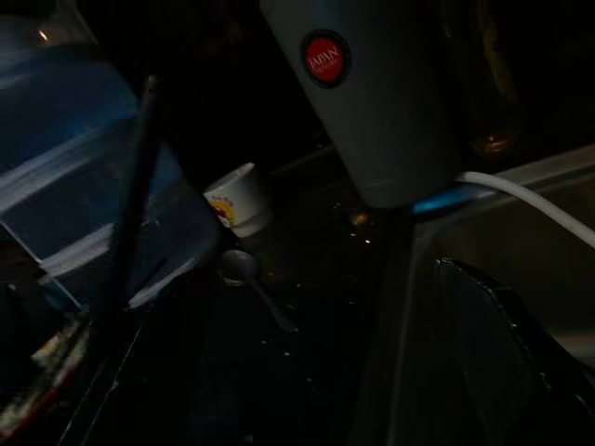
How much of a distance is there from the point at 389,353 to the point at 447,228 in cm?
16.8

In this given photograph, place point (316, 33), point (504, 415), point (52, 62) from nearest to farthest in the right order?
point (504, 415), point (316, 33), point (52, 62)

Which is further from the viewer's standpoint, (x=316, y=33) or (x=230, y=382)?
(x=316, y=33)

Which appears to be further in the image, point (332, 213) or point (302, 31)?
point (332, 213)

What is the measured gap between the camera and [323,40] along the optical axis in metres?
0.327

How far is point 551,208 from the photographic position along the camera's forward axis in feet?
1.050

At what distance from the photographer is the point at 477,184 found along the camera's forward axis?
0.380 m

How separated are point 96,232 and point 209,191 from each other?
0.156 m

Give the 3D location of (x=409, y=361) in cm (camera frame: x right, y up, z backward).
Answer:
(7.5, -10.2, -25.2)

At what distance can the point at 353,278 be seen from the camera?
12.52 inches

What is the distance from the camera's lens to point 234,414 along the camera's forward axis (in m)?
0.238

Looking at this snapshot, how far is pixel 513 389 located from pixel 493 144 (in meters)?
0.365

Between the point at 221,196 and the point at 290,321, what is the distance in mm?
267

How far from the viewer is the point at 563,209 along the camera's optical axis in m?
0.324

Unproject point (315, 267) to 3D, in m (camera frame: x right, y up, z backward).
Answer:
(0.016, -0.054, -0.365)

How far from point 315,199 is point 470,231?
9.37 inches

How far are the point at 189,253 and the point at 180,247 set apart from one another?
0.019 metres

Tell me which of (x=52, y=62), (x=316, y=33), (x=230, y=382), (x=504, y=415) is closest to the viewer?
(x=504, y=415)

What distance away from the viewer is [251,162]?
60.0cm

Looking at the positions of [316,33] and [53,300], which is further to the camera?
[53,300]

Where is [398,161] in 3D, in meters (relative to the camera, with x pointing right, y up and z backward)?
(0.097, 0.050, -0.366)

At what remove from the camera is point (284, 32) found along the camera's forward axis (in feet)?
1.132

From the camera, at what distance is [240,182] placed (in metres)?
0.521
